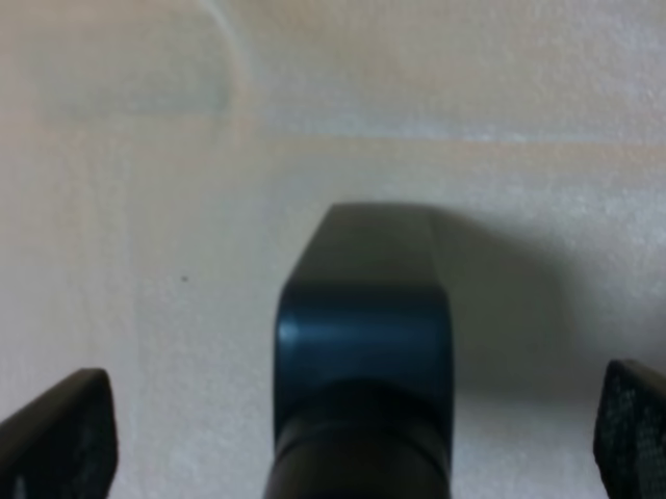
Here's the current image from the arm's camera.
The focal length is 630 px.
1. What's the distance from my viewpoint to the spot at (x=112, y=173)?
(A) 4.4 inches (B) 8.6 inches
(B) 8.6 inches
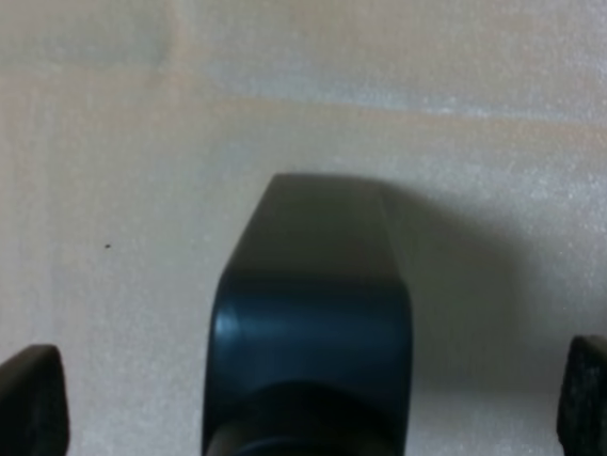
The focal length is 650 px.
2. What's the distance from my viewpoint to the spot at (x=416, y=69)?
(A) 2.0 inches (B) 7.5 inches (C) 3.9 inches
(B) 7.5 inches
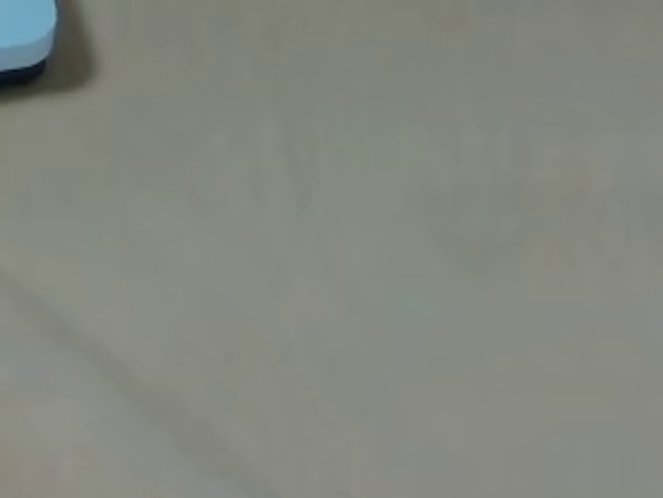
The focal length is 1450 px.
3. What's the distance from my viewpoint to the spot at (x=108, y=10)?
(A) 12.4 inches (B) 21.6 inches
(B) 21.6 inches
